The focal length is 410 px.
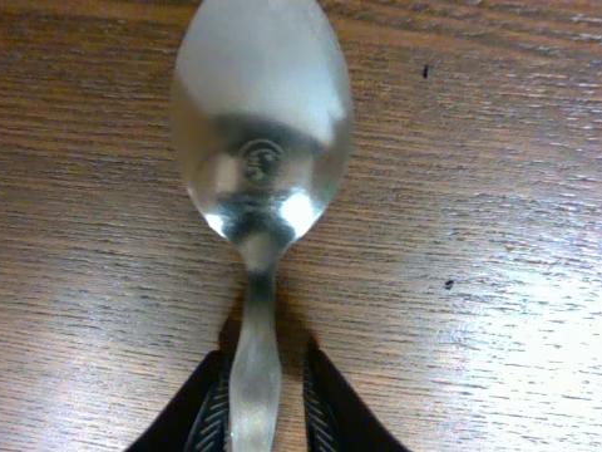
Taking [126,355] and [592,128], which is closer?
[592,128]

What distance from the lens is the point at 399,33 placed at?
6.7cm

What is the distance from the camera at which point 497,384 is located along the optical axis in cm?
10.0

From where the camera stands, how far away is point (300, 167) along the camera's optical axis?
0.069 m

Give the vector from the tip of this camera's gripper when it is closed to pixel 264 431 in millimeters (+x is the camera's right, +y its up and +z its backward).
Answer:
(-1, -16, -4)

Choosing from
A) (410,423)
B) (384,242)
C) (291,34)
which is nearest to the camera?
(291,34)

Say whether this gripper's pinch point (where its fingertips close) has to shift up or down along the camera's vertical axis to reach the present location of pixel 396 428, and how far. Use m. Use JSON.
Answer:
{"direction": "down", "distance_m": 0.019}

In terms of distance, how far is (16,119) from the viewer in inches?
2.85

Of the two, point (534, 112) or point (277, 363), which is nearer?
point (534, 112)

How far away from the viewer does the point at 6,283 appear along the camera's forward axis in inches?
3.45

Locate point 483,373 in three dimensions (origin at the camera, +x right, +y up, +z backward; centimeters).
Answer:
(4.3, -3.5, -9.8)

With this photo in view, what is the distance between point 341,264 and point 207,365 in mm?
34

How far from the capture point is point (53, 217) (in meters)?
0.081

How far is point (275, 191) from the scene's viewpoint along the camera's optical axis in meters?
0.070

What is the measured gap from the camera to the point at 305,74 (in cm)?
6.4

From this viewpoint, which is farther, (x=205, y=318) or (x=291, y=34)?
(x=205, y=318)

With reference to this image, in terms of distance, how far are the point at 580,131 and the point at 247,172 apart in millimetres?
58

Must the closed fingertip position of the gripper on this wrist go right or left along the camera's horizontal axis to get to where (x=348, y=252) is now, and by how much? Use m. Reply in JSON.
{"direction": "right", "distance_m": 0.018}

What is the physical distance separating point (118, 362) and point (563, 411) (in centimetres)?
11.0

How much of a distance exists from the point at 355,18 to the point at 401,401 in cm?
8.7

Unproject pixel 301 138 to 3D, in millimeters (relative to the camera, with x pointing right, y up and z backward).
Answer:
(0, 14, -67)

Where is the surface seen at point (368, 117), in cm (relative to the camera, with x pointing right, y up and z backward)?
(1.2, 1.9, -7.2)

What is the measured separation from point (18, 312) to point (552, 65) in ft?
0.393

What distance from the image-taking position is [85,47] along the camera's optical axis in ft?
0.221

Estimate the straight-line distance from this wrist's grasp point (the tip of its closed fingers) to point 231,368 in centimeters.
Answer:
0.8

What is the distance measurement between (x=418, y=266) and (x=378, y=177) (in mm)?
22

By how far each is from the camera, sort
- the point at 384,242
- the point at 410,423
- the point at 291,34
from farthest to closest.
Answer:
1. the point at 410,423
2. the point at 384,242
3. the point at 291,34
